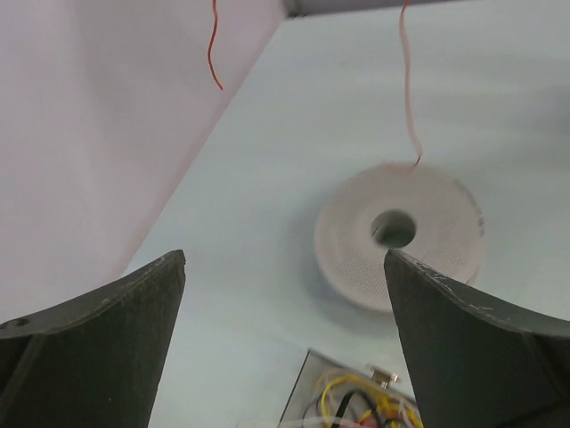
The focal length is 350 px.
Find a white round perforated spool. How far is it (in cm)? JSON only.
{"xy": [378, 201], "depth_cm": 44.8}
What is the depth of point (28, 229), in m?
0.52
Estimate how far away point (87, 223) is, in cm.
58.6
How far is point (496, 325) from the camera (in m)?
0.07
